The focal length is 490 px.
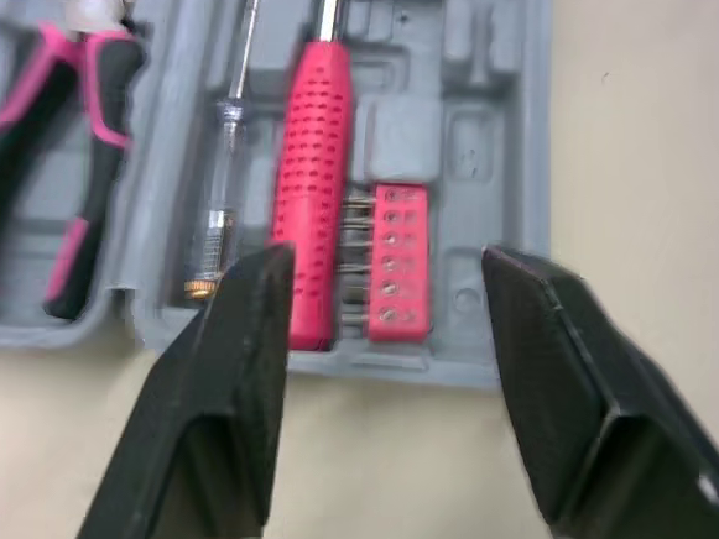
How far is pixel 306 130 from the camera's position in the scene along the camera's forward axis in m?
0.147

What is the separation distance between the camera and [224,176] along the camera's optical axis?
15.4 cm

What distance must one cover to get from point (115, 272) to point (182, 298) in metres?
0.020

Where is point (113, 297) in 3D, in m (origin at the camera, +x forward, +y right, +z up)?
(0.141, -0.072, -0.008)

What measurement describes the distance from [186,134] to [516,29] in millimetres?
113

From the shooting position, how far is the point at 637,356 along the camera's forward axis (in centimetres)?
6.2

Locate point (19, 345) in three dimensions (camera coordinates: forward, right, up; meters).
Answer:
(0.137, -0.097, -0.022)

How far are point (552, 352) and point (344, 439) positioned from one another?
82 mm

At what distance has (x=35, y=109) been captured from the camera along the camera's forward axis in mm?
160

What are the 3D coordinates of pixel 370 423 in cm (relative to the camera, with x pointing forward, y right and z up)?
(13.4, 0.3, -4.3)

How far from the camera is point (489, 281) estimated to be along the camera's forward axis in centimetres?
11.4

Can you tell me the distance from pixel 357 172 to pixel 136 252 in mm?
69

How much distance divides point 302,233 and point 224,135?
0.153ft

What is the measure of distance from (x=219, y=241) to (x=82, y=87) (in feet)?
0.251

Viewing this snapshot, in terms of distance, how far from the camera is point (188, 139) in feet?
0.499

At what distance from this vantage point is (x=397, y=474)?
0.129 metres

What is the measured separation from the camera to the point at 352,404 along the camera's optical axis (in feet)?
0.448

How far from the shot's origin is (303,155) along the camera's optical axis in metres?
0.145
